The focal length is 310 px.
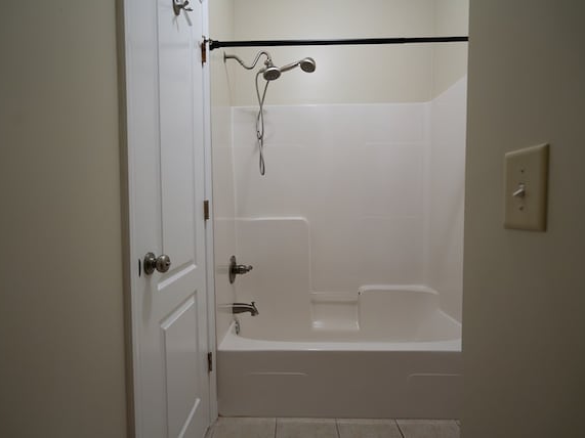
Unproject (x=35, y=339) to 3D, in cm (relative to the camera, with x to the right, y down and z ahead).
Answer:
(-41, 19, 48)

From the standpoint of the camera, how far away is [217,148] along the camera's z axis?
5.38 feet

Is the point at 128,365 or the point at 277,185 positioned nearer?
the point at 128,365

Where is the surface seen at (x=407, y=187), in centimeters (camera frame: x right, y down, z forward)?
(79, -22, 216)

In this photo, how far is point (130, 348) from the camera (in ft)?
2.46

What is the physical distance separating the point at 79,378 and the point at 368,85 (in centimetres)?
231

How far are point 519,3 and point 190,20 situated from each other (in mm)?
1159

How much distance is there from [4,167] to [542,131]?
0.73m

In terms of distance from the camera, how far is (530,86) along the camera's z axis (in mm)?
423

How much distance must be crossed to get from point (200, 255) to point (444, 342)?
1265 mm

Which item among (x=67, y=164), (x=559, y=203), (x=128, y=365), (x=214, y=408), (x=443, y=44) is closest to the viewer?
(x=559, y=203)

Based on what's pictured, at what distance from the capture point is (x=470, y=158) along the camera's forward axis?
0.60 m

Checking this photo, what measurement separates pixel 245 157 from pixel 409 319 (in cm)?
157

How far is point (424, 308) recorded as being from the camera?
6.84ft

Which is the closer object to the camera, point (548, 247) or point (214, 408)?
point (548, 247)

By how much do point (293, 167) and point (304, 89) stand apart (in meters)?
0.59

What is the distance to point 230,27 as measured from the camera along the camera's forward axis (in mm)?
2063

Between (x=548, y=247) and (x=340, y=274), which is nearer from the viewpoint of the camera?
(x=548, y=247)

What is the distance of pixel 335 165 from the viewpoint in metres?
2.17

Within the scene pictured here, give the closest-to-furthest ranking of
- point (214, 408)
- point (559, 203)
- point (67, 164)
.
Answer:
point (559, 203)
point (67, 164)
point (214, 408)

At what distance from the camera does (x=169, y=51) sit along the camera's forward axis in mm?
1013

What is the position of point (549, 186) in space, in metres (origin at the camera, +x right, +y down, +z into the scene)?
(0.32, -0.04, 0.39)

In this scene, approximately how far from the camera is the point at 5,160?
0.43 meters
